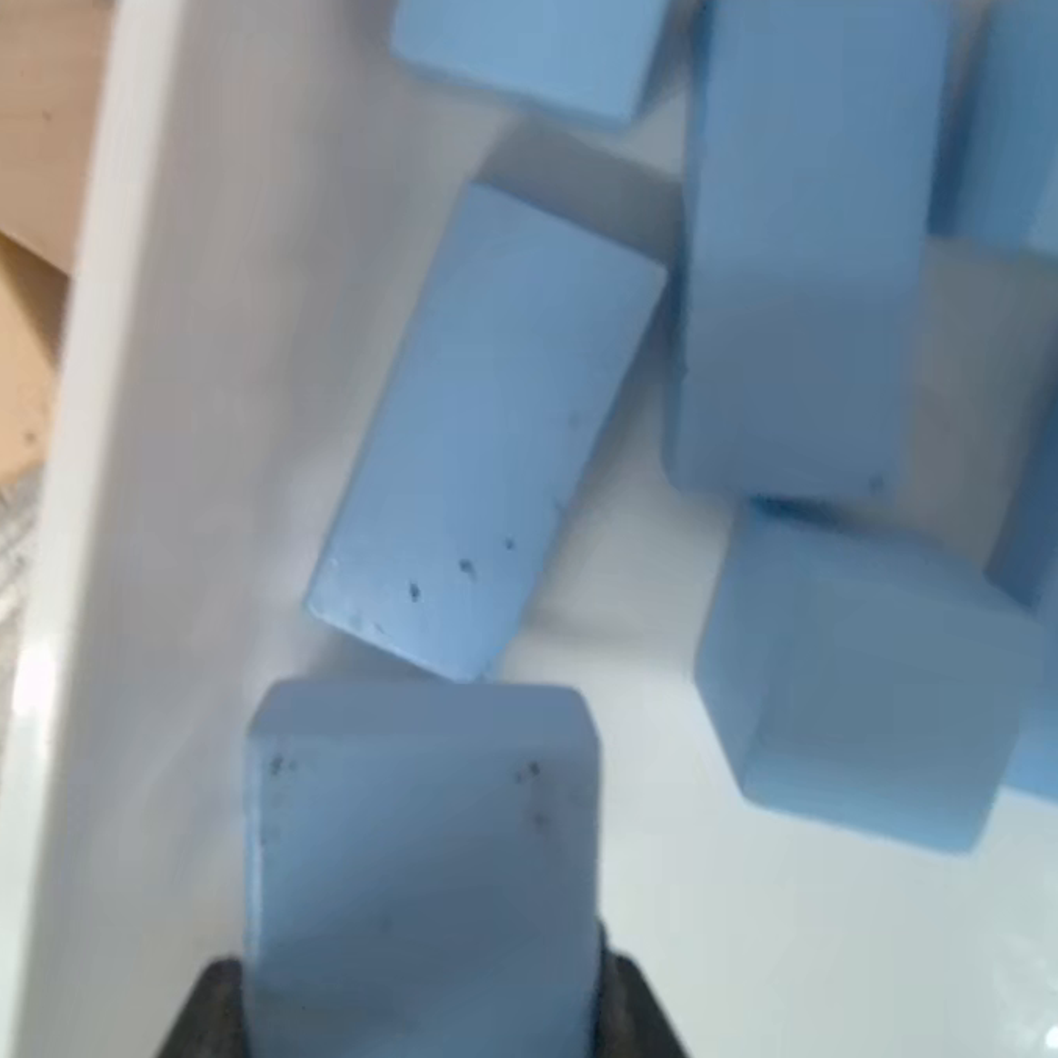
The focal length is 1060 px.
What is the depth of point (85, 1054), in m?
0.121
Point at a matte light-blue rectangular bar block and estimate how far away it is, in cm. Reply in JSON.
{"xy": [417, 789], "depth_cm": 8.3}
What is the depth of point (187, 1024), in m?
0.084
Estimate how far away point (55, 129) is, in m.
0.125
